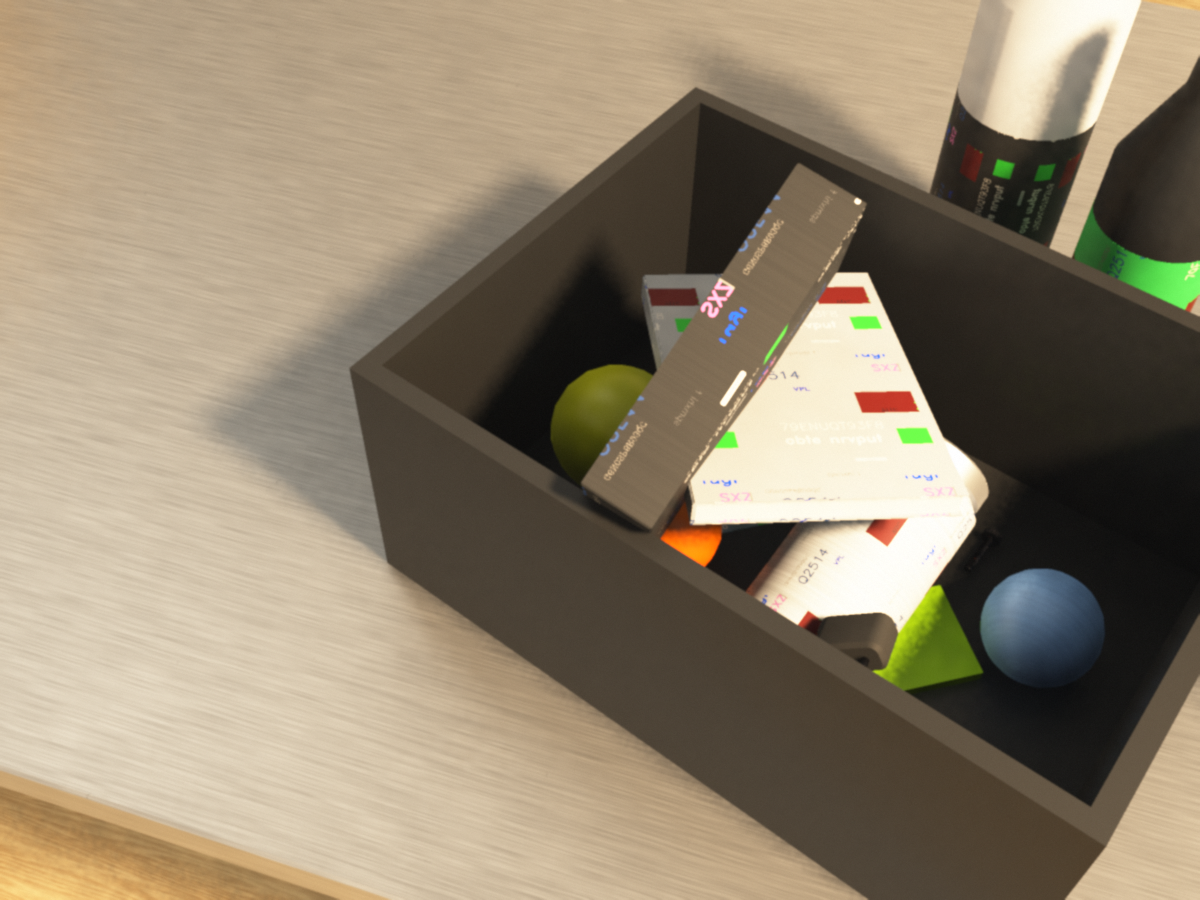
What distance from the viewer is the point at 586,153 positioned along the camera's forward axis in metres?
1.029

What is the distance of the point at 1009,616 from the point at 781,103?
0.535m

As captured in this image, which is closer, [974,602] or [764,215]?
[764,215]

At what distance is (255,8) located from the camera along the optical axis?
3.779ft

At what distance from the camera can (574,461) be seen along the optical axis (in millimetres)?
689

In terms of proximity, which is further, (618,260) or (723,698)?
(618,260)

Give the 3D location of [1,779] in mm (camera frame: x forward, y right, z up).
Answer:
(707, -323, -178)

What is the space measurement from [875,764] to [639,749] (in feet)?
0.562

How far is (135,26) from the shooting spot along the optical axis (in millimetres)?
1132

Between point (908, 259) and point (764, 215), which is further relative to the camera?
point (908, 259)

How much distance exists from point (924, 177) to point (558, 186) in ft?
0.933

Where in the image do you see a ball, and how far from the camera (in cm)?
(1042, 628), 68.6 cm

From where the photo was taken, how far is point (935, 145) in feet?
3.419

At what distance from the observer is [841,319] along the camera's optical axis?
72.6cm

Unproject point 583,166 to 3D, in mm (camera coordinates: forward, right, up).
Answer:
(1019, -13, 221)

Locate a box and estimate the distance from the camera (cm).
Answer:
(725, 351), 59.0 cm

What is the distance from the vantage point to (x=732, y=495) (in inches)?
24.02

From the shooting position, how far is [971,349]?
0.779m

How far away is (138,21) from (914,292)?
74.3 cm
